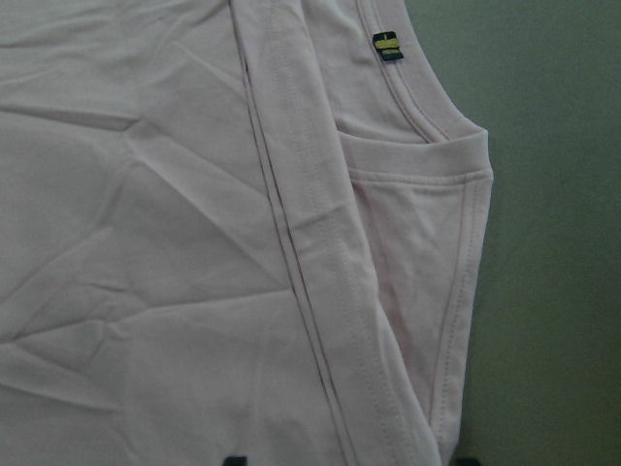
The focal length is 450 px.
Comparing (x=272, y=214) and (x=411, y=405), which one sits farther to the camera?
(x=272, y=214)

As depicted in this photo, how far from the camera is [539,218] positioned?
19.9cm

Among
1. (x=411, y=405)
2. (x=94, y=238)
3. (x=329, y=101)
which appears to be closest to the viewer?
(x=411, y=405)

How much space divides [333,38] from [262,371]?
0.536 ft

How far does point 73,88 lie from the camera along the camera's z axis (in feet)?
0.713

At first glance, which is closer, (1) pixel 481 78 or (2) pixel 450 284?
(2) pixel 450 284

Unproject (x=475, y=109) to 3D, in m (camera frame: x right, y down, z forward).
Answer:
(0.079, -0.059, 0.215)

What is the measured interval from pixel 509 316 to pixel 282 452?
0.107 meters

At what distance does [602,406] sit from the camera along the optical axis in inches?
6.94

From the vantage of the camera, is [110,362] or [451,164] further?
[451,164]

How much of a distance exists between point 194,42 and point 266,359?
0.158 metres

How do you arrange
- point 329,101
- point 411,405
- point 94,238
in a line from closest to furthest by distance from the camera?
point 411,405, point 94,238, point 329,101

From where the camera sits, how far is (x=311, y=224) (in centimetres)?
19.6

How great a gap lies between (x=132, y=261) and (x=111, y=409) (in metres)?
0.059

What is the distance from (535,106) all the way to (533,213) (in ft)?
0.181

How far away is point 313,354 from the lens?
0.597 feet

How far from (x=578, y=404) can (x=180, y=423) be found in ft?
0.514

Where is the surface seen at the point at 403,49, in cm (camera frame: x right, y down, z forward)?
(4.6, -9.1, 22.4)

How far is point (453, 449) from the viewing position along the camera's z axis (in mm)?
172

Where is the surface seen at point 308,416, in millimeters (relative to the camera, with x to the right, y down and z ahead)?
(-1, 72, 175)

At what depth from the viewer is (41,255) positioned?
194 mm

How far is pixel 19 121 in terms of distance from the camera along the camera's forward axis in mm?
212

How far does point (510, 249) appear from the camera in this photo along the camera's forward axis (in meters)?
0.195
